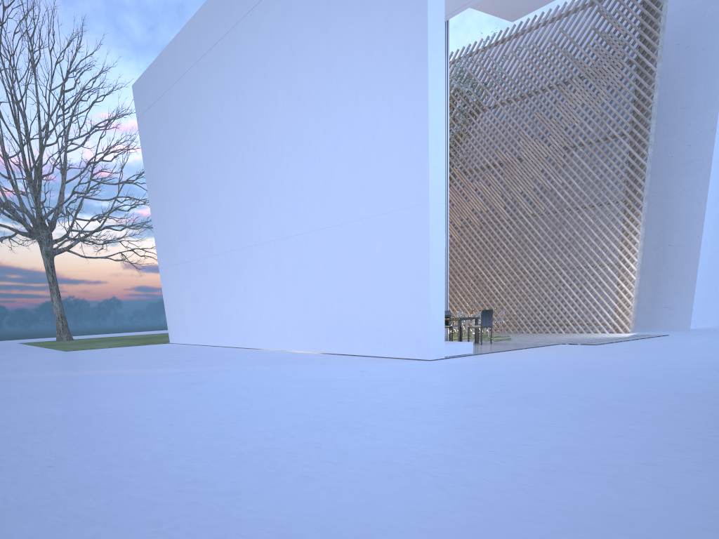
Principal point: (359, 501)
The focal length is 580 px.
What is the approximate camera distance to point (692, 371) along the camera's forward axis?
4.04 m

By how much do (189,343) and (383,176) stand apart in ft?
20.1

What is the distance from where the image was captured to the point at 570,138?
7.87 metres

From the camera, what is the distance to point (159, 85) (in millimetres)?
9194

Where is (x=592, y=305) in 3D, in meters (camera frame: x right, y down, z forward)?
(3.32, -2.79, 8.22)

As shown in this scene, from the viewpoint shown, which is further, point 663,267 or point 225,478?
point 663,267

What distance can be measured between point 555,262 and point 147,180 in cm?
740

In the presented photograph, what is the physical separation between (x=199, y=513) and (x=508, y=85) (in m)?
9.35

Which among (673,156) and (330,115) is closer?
(330,115)

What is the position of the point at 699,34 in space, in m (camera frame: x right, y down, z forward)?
(4.34, -5.96, 7.37)

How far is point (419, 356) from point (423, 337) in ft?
0.65

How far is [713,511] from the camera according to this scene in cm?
150

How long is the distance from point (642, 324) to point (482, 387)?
6.40 m

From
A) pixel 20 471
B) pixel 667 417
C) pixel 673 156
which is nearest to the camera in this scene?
pixel 20 471

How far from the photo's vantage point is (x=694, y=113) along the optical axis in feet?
25.0

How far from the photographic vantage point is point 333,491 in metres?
1.82

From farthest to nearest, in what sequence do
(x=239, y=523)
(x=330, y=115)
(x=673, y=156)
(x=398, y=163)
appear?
(x=673, y=156)
(x=330, y=115)
(x=398, y=163)
(x=239, y=523)

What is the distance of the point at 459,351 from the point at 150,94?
7.77m

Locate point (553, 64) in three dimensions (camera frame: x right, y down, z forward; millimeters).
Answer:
(2620, -5906, 7796)

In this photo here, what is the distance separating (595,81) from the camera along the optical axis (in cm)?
746

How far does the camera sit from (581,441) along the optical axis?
2289mm

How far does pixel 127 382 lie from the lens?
16.8 ft
